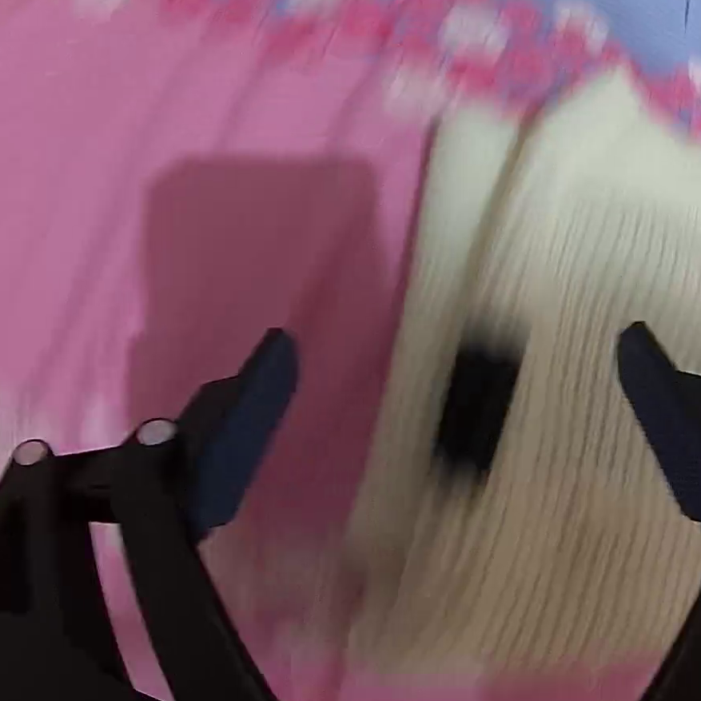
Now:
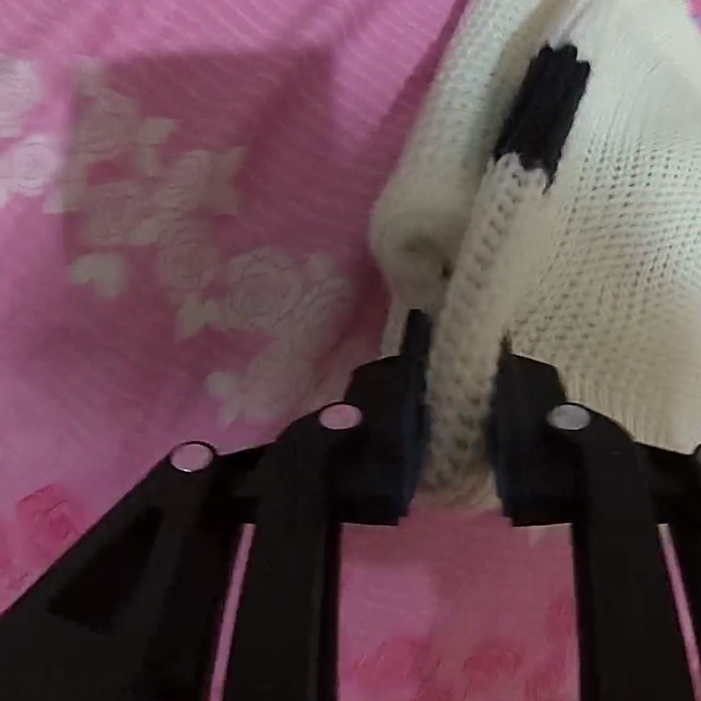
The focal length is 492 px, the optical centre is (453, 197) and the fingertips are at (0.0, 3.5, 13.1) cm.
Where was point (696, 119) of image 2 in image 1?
[694, 257]
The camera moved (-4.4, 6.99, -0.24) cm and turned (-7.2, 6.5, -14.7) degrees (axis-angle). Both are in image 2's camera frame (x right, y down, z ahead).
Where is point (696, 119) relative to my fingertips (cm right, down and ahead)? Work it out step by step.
Same point in image 1: (694, 257)
Lens distortion: too large to triangulate
Depth by eye ≈ 22.5 cm
Right of the camera ≈ 12.3 cm
Down from the camera ≈ -3.9 cm
From the fingertips = (right, down, depth) − fingertips = (12.3, -3.9, 22.5) − (0.0, 3.5, 13.1) = (12.3, -7.4, 9.4) cm
Between the fingers? no
